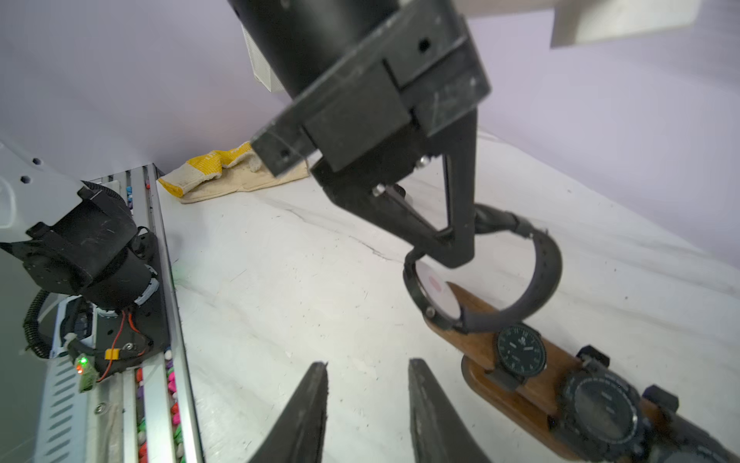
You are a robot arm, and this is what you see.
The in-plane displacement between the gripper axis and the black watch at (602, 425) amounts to 0.17 m right and 0.12 m down.
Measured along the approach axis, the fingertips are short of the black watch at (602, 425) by 0.05 m.
